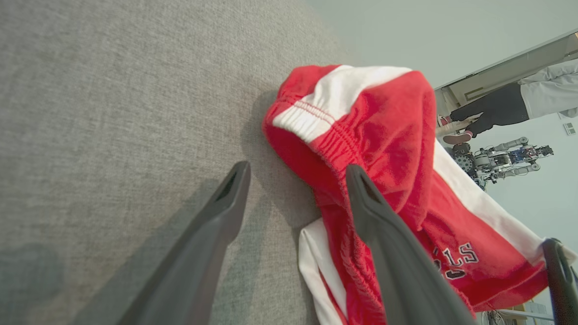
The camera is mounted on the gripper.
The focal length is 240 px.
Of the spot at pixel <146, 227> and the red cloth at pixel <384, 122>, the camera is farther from the red cloth at pixel <384, 122>.
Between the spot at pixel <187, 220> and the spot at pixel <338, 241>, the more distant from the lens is the spot at pixel <338, 241>.
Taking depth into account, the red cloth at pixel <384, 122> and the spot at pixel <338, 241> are 7 centimeters apart.
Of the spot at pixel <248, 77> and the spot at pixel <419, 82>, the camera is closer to the spot at pixel <419, 82>.
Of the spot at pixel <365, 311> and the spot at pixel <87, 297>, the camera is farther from the spot at pixel <365, 311>.
